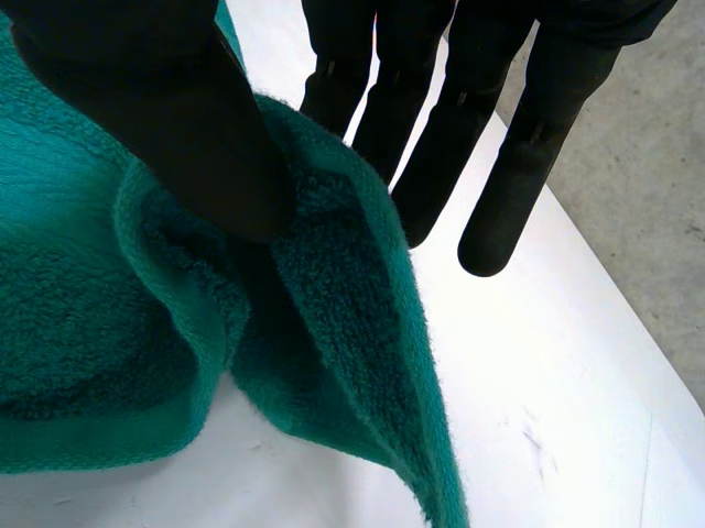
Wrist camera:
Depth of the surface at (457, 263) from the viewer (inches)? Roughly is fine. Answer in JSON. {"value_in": 13}
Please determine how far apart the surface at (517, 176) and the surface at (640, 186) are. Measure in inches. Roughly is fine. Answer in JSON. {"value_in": 21}
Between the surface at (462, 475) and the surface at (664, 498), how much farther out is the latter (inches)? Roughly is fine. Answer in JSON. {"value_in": 5}
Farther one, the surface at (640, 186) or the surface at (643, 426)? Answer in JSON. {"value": "surface at (640, 186)"}
